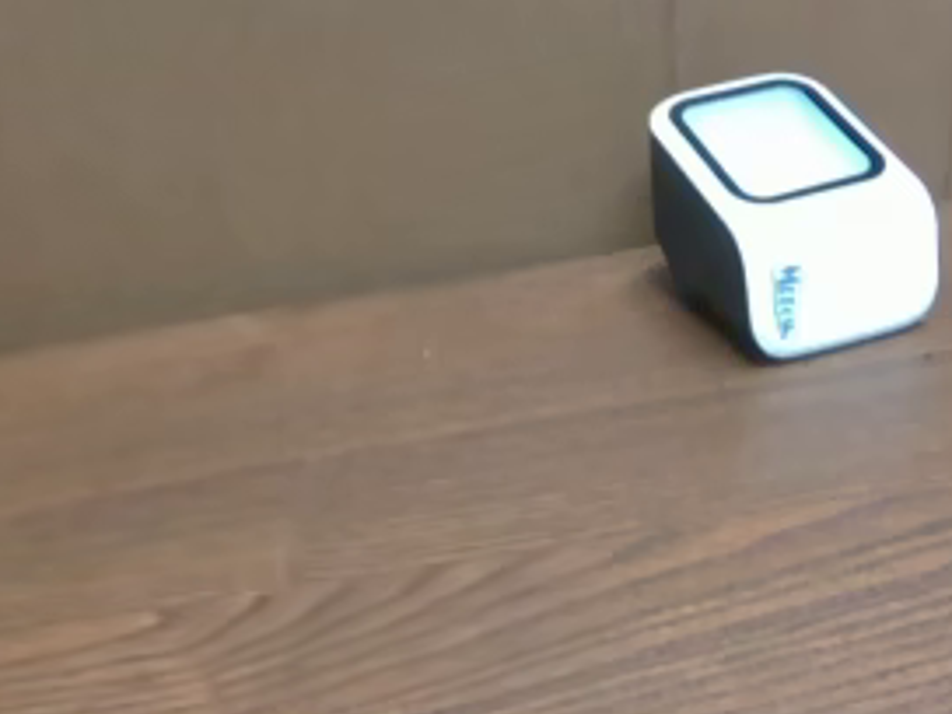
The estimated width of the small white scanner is 0.111m.
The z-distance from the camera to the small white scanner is 0.465m.
